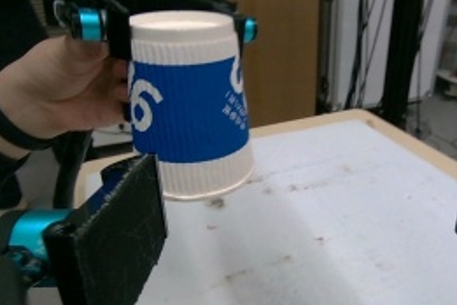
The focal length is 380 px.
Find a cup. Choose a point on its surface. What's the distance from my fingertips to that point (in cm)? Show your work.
Where the fingertips would meet: pixel (311, 216), depth ≈ 11.2 cm
Cup: pixel (188, 97), depth ≈ 19.6 cm
Ahead = object depth − fingertip depth = 19.6 − 11.2 = 8.4 cm
Right of the fingertips ≈ -5.7 cm
Down from the fingertips ≈ -5.6 cm
Straight-line distance = √(ahead² + right² + down²) = √(8.4² + (-5.7)² + (-5.6)²) = 11.6 cm
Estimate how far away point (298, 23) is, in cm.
197.6
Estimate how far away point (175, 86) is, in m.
0.193
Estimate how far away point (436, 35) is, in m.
2.437
